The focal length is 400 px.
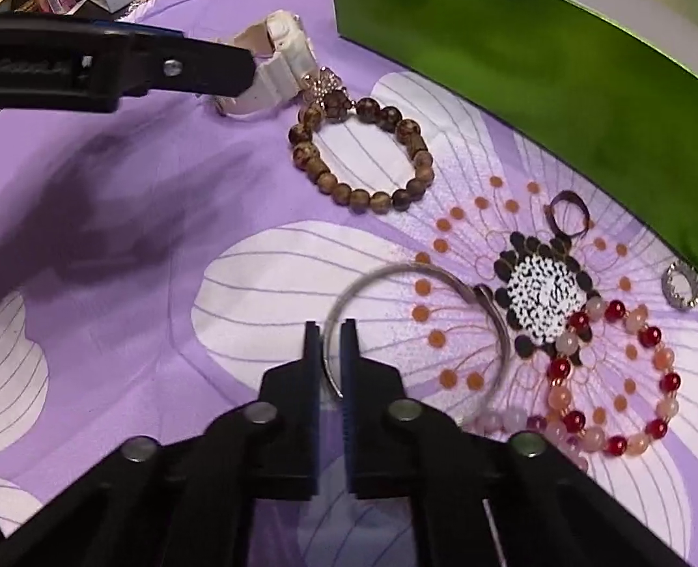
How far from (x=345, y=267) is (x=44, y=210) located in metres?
0.172

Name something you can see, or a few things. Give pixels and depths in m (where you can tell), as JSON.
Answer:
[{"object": "small sparkly ring", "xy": [681, 286]}, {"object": "thin silver bangle", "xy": [418, 329]}, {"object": "small dark ring", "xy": [568, 214]}, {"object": "green box", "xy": [565, 82], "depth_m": 0.129}]

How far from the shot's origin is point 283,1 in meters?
0.249

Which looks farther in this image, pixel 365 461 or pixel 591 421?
pixel 591 421

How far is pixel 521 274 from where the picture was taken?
13.9 centimetres

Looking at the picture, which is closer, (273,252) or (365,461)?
(365,461)

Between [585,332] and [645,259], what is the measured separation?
0.049m

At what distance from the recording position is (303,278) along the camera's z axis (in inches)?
5.72

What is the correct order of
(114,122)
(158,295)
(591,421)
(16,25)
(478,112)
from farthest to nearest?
(114,122)
(478,112)
(158,295)
(591,421)
(16,25)

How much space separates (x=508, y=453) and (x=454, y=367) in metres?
0.055

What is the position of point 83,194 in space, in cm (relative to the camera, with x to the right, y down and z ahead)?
(-14.0, -4.3, 17.4)

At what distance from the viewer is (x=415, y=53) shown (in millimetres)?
183

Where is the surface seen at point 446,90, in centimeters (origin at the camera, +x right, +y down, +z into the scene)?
(5.2, -9.9, 18.7)

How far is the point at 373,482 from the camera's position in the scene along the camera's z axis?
0.238 ft

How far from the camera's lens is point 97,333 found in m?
0.139

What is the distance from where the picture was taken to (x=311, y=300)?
0.142m

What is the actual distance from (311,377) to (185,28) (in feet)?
0.930

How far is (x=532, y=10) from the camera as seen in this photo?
0.115 meters
